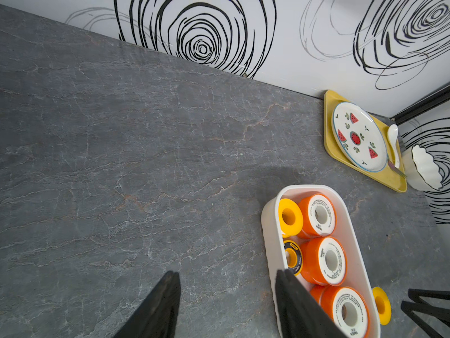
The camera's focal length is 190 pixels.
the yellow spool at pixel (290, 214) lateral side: right
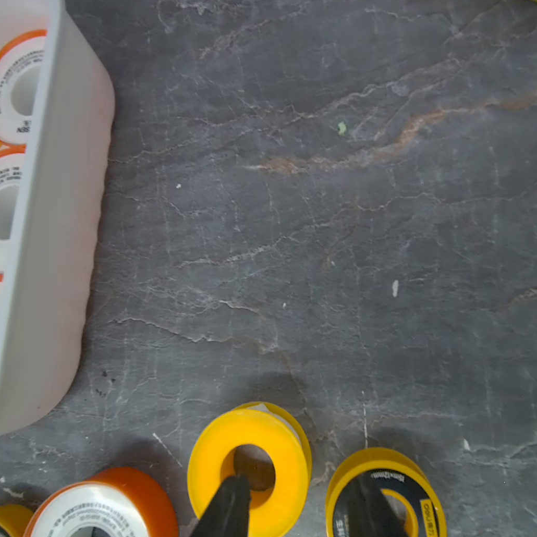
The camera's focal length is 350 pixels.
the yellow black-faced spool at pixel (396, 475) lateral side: right
